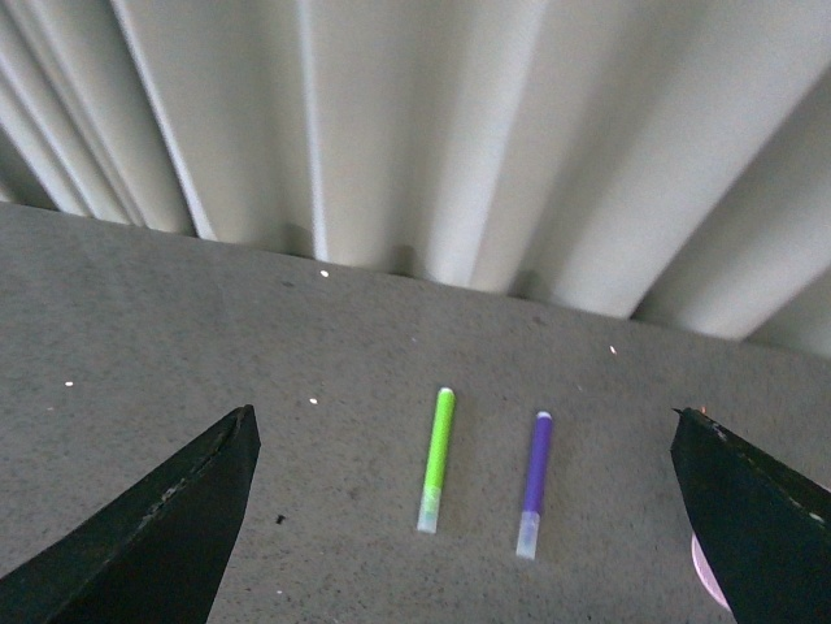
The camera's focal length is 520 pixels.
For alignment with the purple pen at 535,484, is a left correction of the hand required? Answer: No
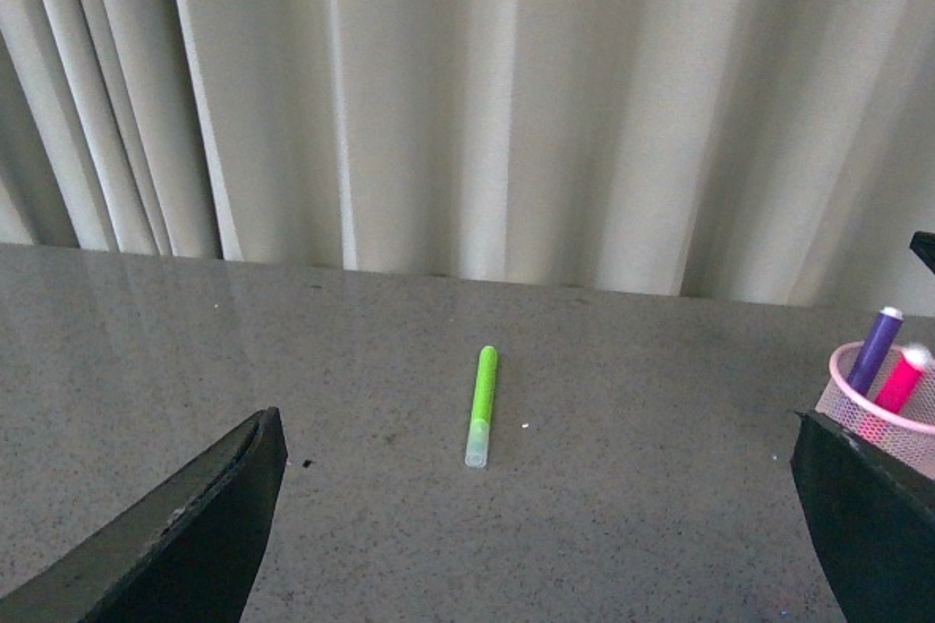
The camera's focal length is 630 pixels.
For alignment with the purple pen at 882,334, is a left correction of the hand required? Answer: No
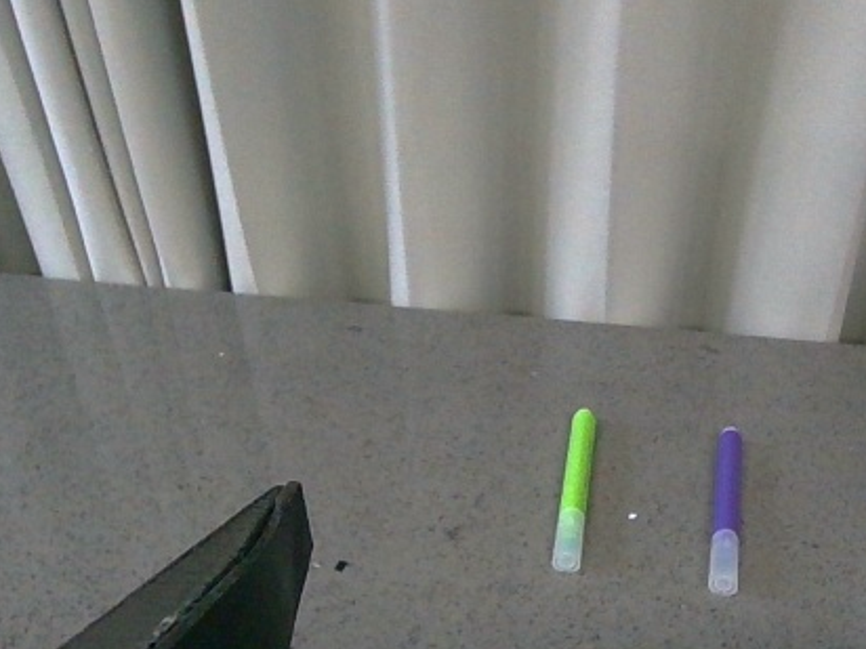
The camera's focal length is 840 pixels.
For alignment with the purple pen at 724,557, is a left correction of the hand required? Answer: No
